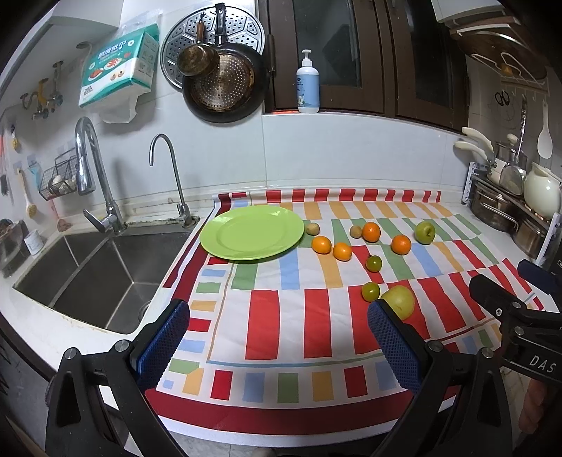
Relative to the camera, the surface at (130, 240) is deeper than the surface at (436, 378) by 20.1 inches.
Relative to the camera, the surface at (408, 77) is deeper than the surface at (192, 332) by 7.5 inches.
Relative to the camera, the surface at (321, 83) is deeper than the surface at (369, 227) by 3.9 inches.
Relative to the camera, the surface at (175, 186) sits at a depth of 23.8 inches.
